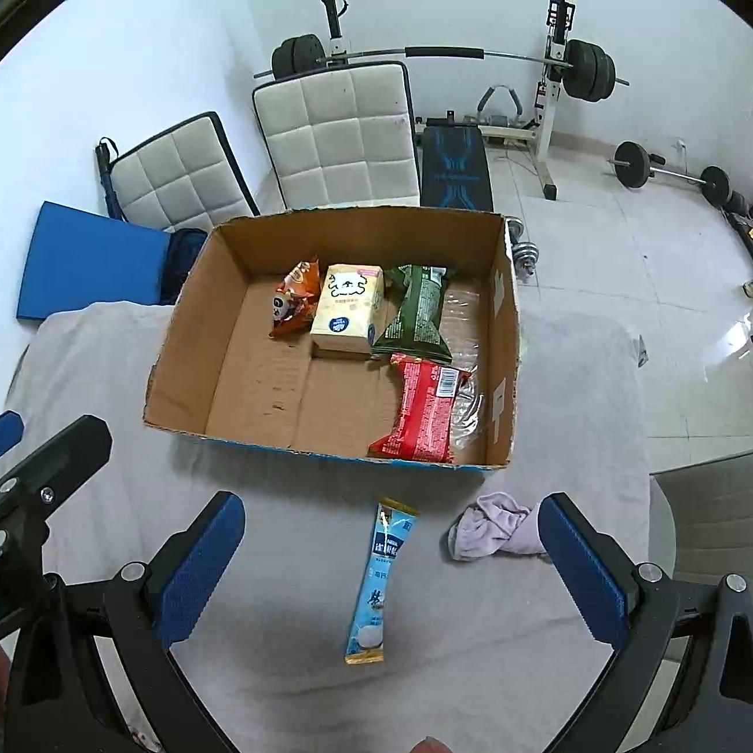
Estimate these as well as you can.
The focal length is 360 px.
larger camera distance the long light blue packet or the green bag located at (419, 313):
The green bag.
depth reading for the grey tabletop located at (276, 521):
0.344 meters.
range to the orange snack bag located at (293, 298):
0.365 meters.
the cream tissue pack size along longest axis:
0.101 meters.
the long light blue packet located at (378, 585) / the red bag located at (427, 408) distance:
0.173 meters.
